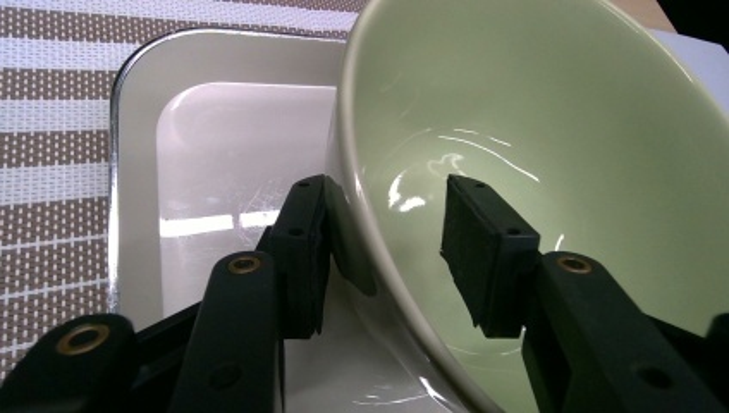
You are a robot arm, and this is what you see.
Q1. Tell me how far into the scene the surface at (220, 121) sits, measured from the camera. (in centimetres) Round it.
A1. 12cm.

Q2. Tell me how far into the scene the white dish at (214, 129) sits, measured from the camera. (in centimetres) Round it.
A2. 12cm.

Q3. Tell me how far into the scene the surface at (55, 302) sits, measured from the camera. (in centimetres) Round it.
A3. 9cm.

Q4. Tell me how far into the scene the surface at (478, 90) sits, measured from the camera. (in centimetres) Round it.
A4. 12cm.

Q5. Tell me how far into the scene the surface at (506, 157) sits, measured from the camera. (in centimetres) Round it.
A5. 14cm.

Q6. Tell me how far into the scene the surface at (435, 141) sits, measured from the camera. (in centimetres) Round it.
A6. 13cm.

